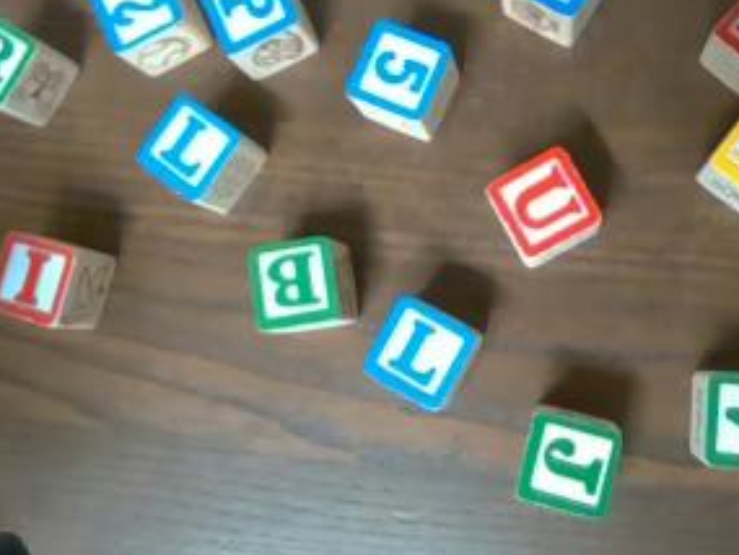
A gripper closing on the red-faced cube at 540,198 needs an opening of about 31 mm.
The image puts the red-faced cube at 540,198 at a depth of 288 mm.
